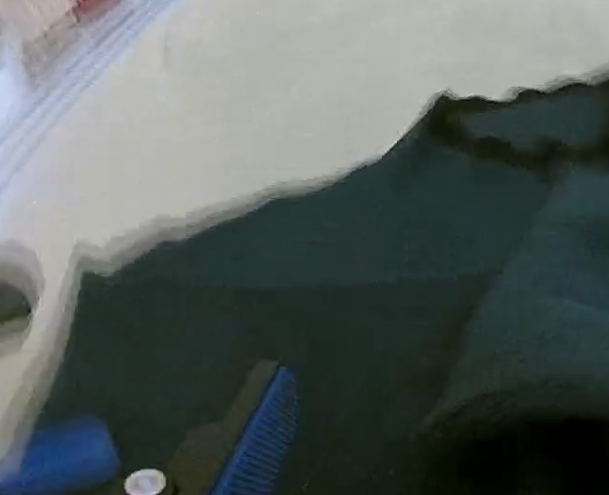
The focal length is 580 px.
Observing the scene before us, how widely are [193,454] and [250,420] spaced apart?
0.01m

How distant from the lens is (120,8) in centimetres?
192.0

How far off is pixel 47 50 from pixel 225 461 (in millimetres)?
2297

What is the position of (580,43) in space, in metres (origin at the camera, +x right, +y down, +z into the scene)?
(0.116, -0.089, 0.221)

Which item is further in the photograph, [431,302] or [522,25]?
[522,25]

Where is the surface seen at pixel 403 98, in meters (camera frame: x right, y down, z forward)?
(0.045, -0.071, 0.268)

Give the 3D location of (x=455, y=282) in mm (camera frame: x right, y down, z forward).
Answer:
(45, 11, 171)

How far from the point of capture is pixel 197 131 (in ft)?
1.26

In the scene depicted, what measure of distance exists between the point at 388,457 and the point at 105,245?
260 millimetres

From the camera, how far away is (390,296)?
0.18 m

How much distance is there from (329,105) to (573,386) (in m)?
0.24

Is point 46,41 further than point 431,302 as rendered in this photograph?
Yes

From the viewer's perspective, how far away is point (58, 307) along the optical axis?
13.14 inches

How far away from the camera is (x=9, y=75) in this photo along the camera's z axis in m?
2.04

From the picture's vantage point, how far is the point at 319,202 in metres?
0.24

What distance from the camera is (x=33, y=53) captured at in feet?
6.51

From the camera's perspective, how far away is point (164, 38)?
694mm

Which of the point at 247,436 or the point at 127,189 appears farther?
the point at 127,189

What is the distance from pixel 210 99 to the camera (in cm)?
41.7

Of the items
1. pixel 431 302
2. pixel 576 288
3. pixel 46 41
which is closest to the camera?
pixel 576 288

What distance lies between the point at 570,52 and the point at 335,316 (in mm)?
150

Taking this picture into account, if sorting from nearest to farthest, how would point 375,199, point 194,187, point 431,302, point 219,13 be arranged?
1. point 431,302
2. point 375,199
3. point 194,187
4. point 219,13

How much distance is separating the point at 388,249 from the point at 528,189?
0.168 ft
